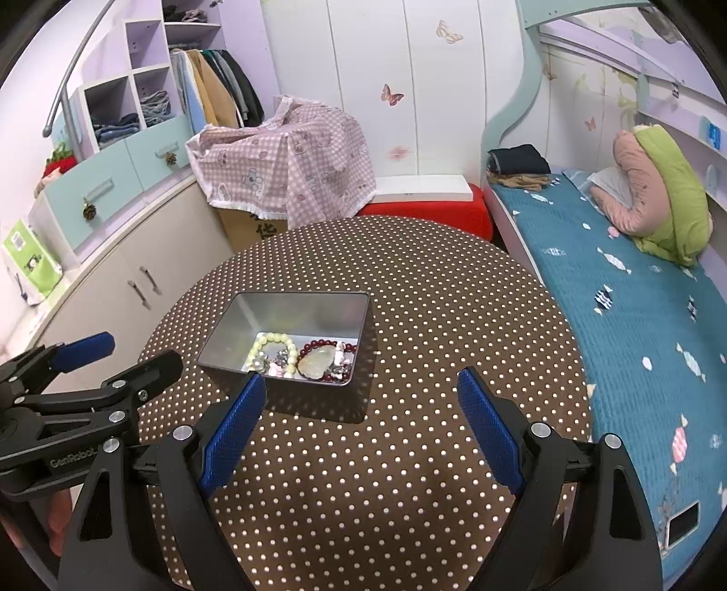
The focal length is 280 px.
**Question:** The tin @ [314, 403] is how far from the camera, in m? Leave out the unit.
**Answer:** 0.212

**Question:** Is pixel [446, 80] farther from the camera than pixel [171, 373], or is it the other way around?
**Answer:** pixel [446, 80]

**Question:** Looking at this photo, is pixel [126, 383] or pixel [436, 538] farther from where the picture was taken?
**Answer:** pixel [436, 538]

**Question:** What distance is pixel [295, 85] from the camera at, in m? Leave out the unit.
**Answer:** 1.221

